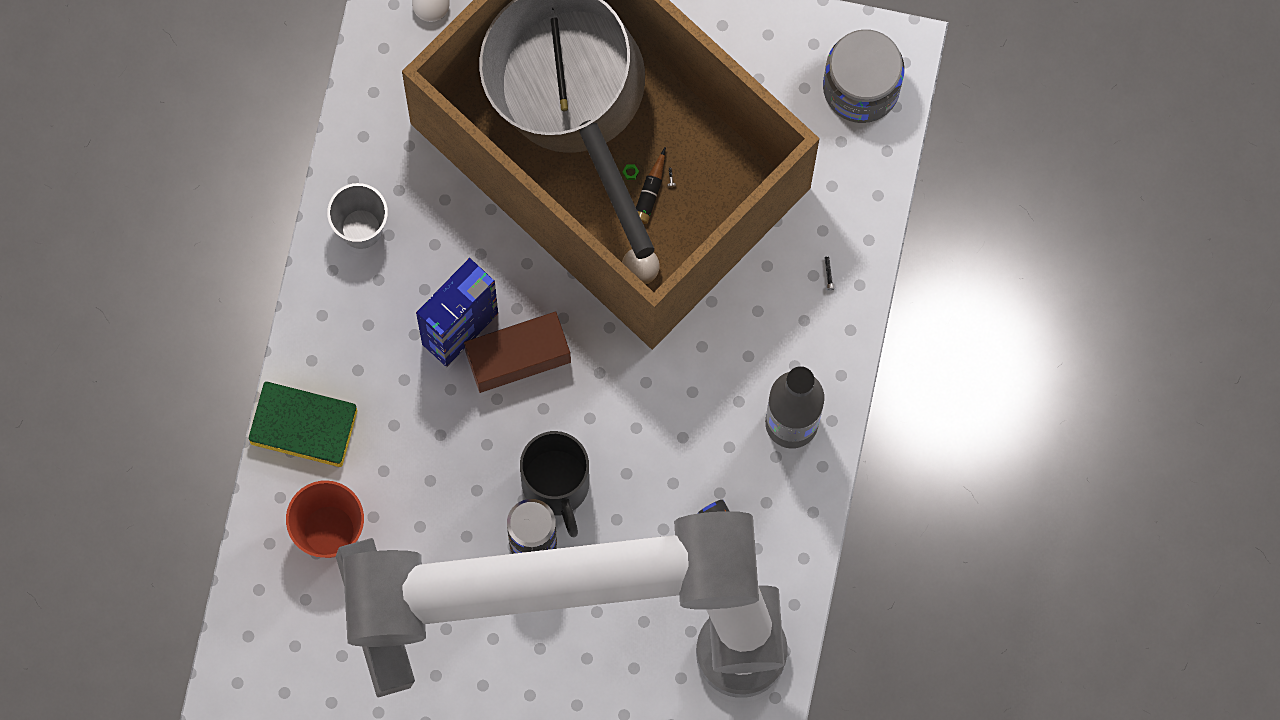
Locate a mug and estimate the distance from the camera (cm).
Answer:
[556, 474], 498.5 cm

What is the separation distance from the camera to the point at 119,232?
579.9cm

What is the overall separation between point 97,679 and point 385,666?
128.5cm

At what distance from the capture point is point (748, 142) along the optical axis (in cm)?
506.4

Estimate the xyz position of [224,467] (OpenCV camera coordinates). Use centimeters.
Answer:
(-53.4, 13.8, 573.5)

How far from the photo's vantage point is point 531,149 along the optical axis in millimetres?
5064

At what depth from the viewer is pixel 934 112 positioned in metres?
5.841

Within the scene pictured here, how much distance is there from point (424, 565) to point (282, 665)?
0.635 metres

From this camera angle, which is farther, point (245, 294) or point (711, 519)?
point (245, 294)

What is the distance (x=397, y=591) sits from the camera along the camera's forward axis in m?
4.331

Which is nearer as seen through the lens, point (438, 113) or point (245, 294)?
point (438, 113)

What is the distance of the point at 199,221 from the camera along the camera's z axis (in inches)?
228.46

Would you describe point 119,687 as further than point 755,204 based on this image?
Yes

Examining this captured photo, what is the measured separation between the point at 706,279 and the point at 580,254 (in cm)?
15.2

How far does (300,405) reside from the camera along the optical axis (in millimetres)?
4974

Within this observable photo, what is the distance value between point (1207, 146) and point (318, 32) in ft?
3.850

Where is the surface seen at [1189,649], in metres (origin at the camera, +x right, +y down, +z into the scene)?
(0.701, 0.369, 5.694)

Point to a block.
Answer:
(517, 352)

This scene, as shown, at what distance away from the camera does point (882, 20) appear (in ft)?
16.740
